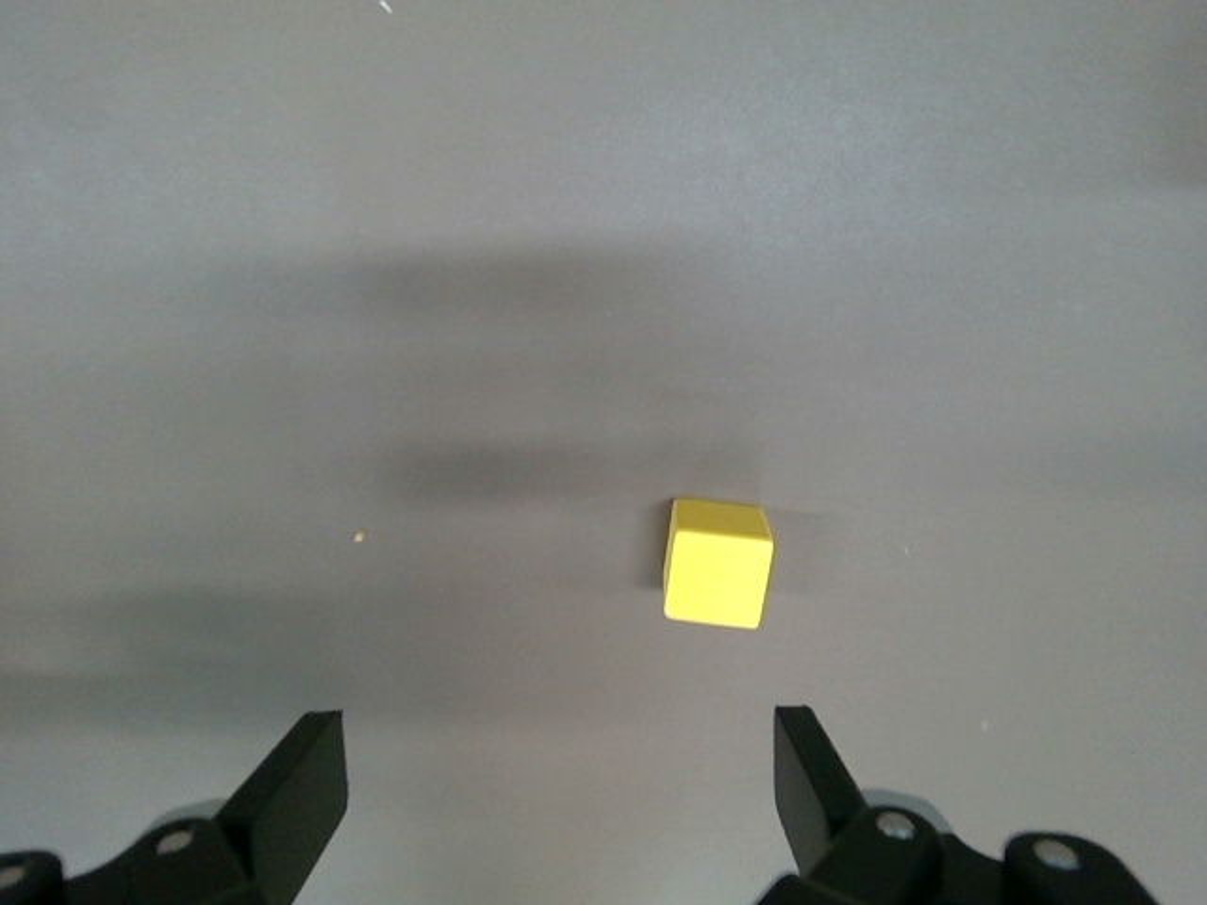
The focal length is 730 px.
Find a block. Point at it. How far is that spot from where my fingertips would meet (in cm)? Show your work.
Where the fingertips would meet: pixel (560, 721), depth ≈ 16.4 cm
Block: pixel (717, 562), depth ≈ 37.1 cm
Ahead = object depth − fingertip depth = 37.1 − 16.4 = 20.7 cm
Right of the fingertips ≈ 6.6 cm
Down from the fingertips ≈ -0.5 cm
Total distance = √(ahead² + right² + down²) = √(20.7² + 6.6² + (-0.5)²) = 21.7 cm
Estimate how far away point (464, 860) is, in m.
0.501
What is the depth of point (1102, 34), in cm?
33.0
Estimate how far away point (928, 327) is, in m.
0.374
